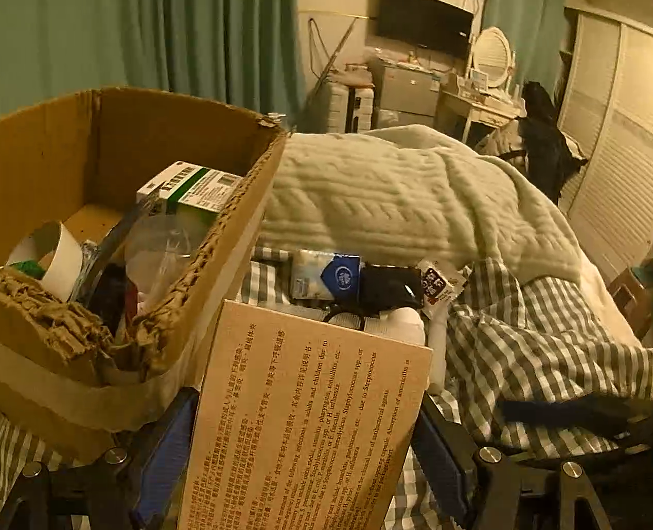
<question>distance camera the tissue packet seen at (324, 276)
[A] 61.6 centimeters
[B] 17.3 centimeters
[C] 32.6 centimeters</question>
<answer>C</answer>
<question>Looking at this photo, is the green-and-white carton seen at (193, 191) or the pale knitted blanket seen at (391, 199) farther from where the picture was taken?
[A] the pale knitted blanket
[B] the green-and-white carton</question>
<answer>A</answer>
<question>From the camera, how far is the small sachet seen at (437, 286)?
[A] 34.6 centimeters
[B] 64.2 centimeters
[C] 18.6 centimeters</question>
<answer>A</answer>
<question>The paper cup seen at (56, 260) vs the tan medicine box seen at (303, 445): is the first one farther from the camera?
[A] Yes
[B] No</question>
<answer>A</answer>
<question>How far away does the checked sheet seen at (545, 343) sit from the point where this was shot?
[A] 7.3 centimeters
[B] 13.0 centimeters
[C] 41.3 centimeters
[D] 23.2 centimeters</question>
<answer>D</answer>
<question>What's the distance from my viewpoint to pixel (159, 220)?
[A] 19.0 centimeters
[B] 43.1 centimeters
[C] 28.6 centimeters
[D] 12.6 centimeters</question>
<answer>A</answer>
